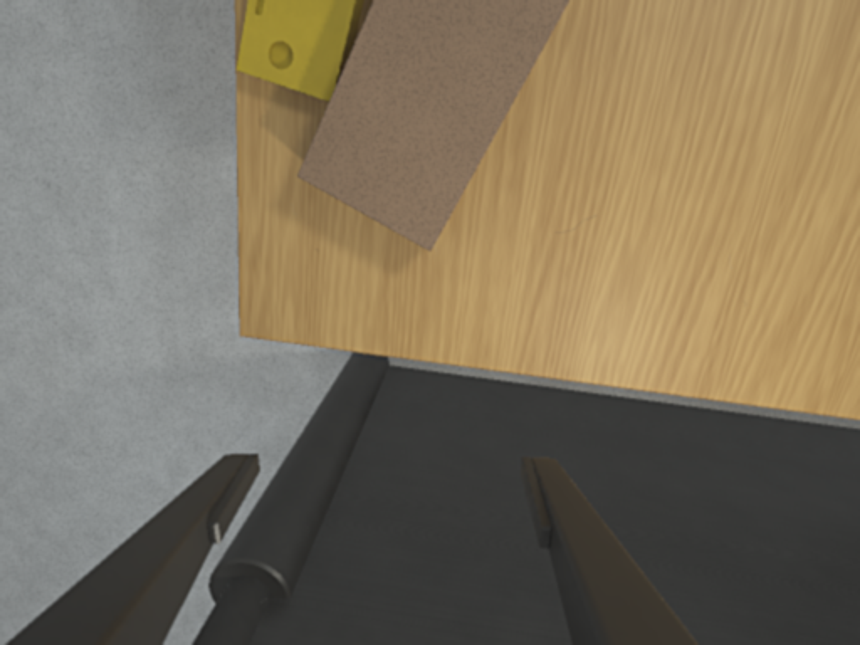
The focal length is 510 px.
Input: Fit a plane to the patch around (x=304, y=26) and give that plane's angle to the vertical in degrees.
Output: 90°
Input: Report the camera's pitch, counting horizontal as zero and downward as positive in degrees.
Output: 71°
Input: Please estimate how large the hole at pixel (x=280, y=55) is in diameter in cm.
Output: 1.9 cm
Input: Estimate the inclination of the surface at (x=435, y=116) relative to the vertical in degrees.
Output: 90°
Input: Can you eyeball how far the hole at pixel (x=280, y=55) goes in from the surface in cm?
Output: 0.7 cm
